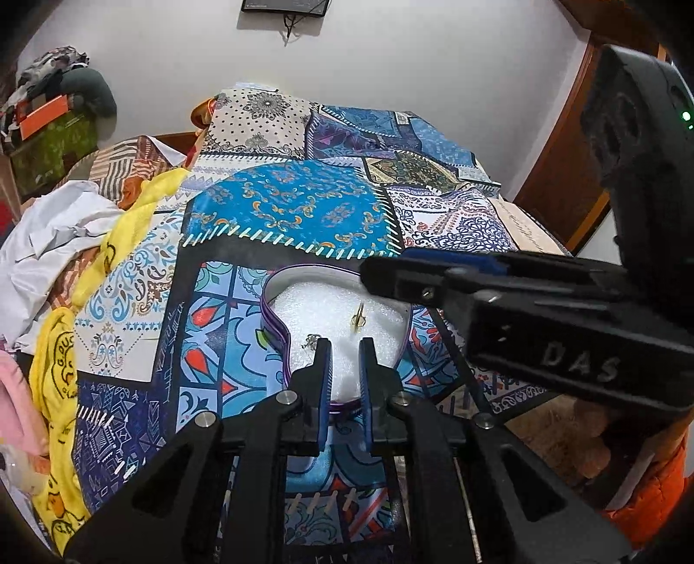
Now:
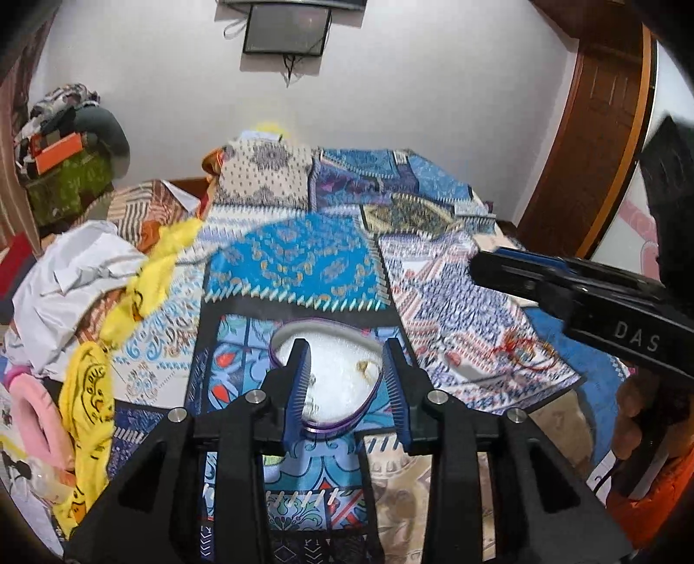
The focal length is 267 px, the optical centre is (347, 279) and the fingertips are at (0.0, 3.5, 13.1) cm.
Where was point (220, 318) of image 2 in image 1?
[199, 265]
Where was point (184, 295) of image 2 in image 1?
[159, 240]
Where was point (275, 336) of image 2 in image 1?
[268, 286]
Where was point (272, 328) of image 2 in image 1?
[264, 276]
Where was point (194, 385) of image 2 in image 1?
[164, 351]
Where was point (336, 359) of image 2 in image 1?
[345, 315]
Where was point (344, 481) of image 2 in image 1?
[362, 478]
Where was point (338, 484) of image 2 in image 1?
[356, 482]
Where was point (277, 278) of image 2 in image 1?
[272, 220]
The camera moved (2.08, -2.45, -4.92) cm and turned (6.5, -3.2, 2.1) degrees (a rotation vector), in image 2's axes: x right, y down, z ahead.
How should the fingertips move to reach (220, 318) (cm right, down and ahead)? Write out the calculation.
Same point in image 1: (199, 265)
Lens distortion: too large to triangulate
Depth ≈ 25.0 cm
Right of the camera ≈ -13.1 cm
Down from the camera ≈ 3.9 cm
From the fingertips = (right, down, depth) − fingertips = (-13.1, 3.9, 25.0) − (0.0, 3.5, 13.1) = (-13.1, 0.4, 11.9) cm
Between the fingers? no
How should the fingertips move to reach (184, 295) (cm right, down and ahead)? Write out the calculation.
Same point in image 1: (159, 240)
Lens distortion: too large to triangulate
Depth ≈ 25.7 cm
Right of the camera ≈ -18.2 cm
Down from the camera ≈ 1.8 cm
From the fingertips = (right, down, depth) − fingertips = (-18.2, 1.8, 25.7) − (0.0, 3.5, 13.1) = (-18.2, -1.7, 12.6) cm
Between the fingers? no
